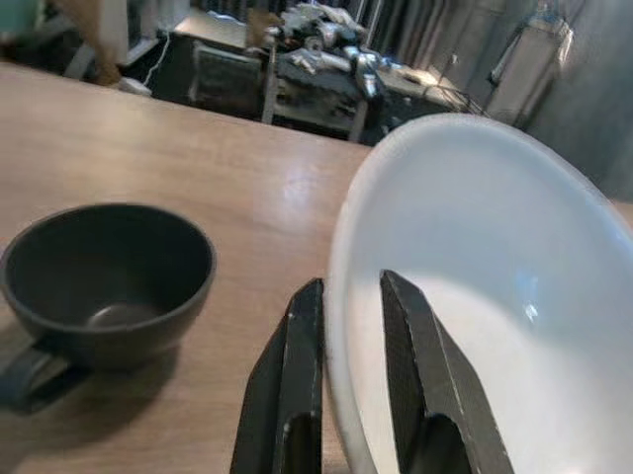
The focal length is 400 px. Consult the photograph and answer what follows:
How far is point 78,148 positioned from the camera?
39.4cm

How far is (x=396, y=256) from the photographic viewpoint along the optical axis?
0.456ft

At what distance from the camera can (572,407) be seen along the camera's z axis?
0.14 metres

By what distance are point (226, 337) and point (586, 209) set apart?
208 mm

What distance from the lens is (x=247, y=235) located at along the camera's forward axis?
1.147 ft

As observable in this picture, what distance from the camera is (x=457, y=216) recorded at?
0.15 metres

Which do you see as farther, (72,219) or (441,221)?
(72,219)

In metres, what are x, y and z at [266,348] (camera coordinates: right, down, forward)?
(-0.010, 0.022, 0.080)

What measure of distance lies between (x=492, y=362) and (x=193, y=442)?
150 mm

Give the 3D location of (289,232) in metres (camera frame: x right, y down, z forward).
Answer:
(-0.027, -0.005, 0.369)

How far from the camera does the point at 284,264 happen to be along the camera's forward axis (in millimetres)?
330

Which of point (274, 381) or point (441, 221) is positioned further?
point (441, 221)

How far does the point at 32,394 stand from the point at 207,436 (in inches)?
3.21

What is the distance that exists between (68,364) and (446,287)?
0.18m

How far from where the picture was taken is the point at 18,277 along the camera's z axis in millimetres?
184

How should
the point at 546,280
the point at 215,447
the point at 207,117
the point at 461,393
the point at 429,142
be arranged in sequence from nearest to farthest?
the point at 461,393 → the point at 429,142 → the point at 546,280 → the point at 215,447 → the point at 207,117

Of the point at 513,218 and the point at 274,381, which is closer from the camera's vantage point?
the point at 274,381

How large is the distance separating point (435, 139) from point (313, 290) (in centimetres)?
7.2

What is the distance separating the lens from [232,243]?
1.099ft

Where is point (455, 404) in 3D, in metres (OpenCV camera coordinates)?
(0.023, 0.028, 0.066)

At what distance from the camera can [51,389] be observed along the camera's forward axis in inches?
7.48

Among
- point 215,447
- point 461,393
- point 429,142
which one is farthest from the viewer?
point 215,447

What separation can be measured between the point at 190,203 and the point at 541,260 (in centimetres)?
29.2
